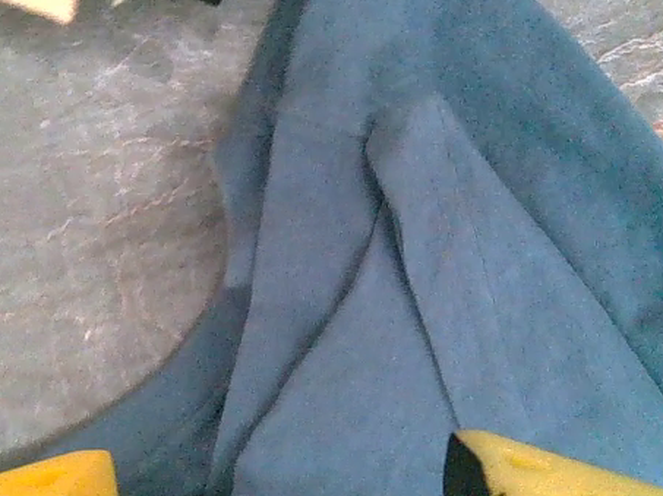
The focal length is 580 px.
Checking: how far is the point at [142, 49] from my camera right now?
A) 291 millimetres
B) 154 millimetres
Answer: B) 154 millimetres
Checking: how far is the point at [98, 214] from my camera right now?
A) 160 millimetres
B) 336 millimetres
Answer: A) 160 millimetres
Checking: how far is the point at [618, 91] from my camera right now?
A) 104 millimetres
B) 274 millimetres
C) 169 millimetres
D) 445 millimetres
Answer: C) 169 millimetres
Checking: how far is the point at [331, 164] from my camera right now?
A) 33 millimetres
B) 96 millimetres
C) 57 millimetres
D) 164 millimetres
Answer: D) 164 millimetres
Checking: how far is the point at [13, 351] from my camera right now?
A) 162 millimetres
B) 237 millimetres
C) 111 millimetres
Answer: A) 162 millimetres
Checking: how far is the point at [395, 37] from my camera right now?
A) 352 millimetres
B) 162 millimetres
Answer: B) 162 millimetres
